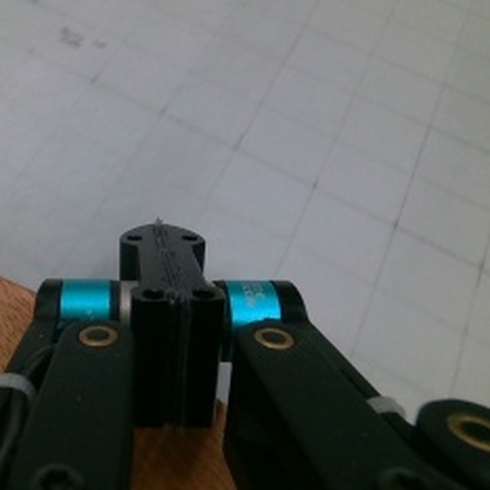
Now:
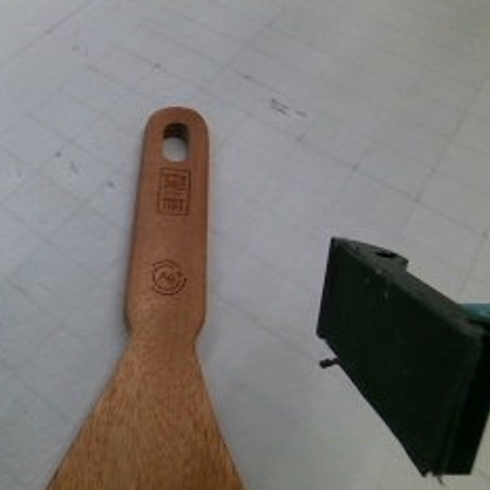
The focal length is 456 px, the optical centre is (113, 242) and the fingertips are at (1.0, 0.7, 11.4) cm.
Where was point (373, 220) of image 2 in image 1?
[179, 182]
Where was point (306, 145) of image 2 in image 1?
[102, 88]
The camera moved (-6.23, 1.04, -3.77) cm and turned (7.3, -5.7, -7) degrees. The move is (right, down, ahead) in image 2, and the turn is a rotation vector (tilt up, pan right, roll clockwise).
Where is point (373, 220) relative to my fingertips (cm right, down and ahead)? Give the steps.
Same point in image 1: (179, 182)
Lens distortion: small
Corrected for the turn = (179, 182) rotated by (-7.3, 5.7, 7) degrees = (229, 251)
Disparity in x = 229 - 373 = -144 px
Pixels from centre = 229 - 113 = 116 px
Depth = (focal length * move right - pixels from centre * move ahead) / disparity = (456 * (-6.23) - 116 * (-3.77)) / (-144) = (-2840.88 - (-437.32)) / (-144) = -2403.56 / (-144) = 16.7 cm
Right of the camera = (x - centre x) * depth / focal length = (373 - 113) * 16.7 / 456 = 9.5 cm
Down from the camera = (y - centre y) * depth / focal length = (220 - 242) * 16.7 / 456 = -0.8 cm
Offset = (right, down, depth) - fingertips = (9.5, -0.8, 16.7) - (1.0, 0.7, 11.4) = (8.5, -1.5, 5.3) cm
Between the fingers? no
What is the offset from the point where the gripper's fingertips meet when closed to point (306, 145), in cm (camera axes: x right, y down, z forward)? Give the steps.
Same point in image 1: (102, 88)
Lens distortion: small
Corrected for the turn = (102, 88) rotated by (-7.3, 5.7, 7) degrees = (162, 152)
Disparity in x = 162 - 306 = -144 px
Pixels from centre = 162 - 113 = 49 px
Depth = (focal length * move right - pixels from centre * move ahead) / disparity = (456 * (-6.23) - 49 * (-3.77)) / (-144) = (-2840.88 - (-184.73)) / (-144) = -2656.15 / (-144) = 18.4 cm
Right of the camera = (x - centre x) * depth / focal length = (306 - 113) * 18.4 / 456 = 7.8 cm
Down from the camera = (y - centre y) * depth / focal length = (145 - 242) * 18.4 / 456 = -3.9 cm
Offset = (right, down, depth) - fingertips = (7.8, -3.9, 18.4) - (1.0, 0.7, 11.4) = (6.8, -4.6, 7.0) cm
Between the fingers? no
